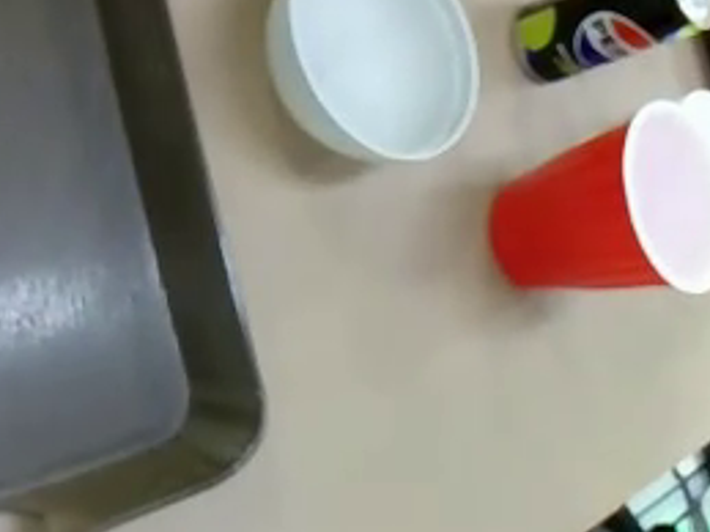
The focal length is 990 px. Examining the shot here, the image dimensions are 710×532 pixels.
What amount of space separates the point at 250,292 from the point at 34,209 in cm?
11.6

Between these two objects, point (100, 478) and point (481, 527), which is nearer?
point (100, 478)

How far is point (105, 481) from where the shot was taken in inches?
15.13

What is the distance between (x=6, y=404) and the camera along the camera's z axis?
0.36m

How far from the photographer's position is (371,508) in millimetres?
498

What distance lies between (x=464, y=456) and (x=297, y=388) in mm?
127

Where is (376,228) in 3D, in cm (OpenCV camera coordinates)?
(1.2, -2.0, 53.1)

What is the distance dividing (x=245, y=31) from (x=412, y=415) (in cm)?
21.9

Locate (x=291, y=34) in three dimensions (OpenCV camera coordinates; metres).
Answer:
(-0.028, -0.104, 0.436)

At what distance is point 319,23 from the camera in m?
0.49

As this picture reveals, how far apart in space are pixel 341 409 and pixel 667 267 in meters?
0.18

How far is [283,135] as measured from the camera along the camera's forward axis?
19.20 inches

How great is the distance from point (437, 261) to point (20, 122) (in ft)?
0.85

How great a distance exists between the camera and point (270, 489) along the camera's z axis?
1.495 feet

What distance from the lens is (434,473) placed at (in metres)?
0.53

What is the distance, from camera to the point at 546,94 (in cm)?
64.0

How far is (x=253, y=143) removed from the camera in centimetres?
47.4

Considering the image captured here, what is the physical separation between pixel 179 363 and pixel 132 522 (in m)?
0.07

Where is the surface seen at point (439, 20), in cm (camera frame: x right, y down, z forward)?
(4.4, -12.8, 50.6)
